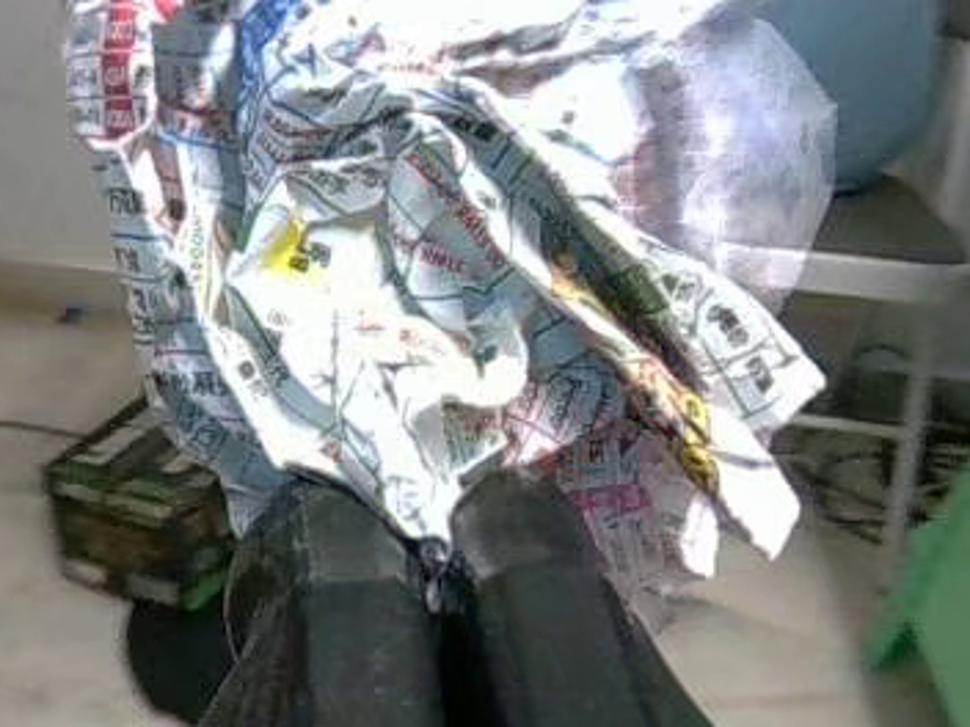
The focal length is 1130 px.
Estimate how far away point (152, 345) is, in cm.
10.3
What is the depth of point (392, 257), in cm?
10.4
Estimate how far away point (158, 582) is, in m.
1.130
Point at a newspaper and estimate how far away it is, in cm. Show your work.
Location: (445, 117)
Opposite edges: (96, 169), (825, 209)
Size in pixels = √((825 − 96)² + (209 − 169)²) = 730 px
Real size ≈ 7.3 cm
Depth = focal length × real size ÷ size in pixels = 1130 × 7.3 ÷ 730 = 11.3 cm
